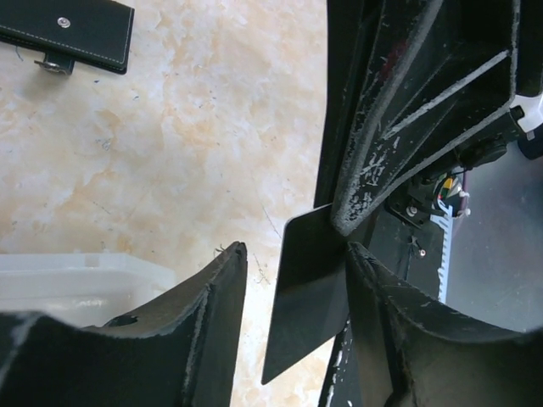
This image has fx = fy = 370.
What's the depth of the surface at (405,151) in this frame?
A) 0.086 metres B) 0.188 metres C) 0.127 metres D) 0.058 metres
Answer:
C)
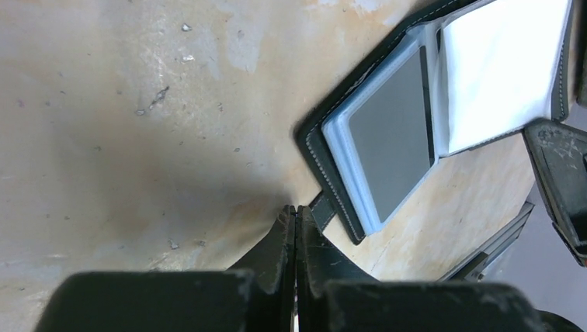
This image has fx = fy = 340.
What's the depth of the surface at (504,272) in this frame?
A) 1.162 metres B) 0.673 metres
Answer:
B)
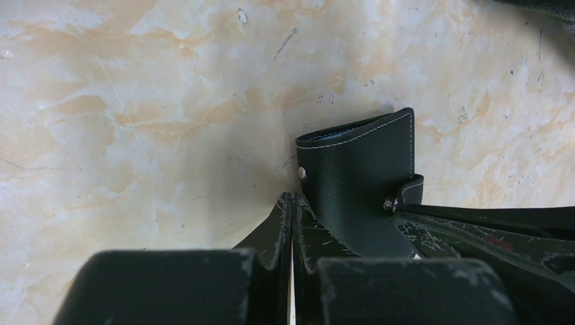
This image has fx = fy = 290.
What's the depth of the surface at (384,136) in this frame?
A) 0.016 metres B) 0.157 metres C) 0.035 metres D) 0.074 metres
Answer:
B)
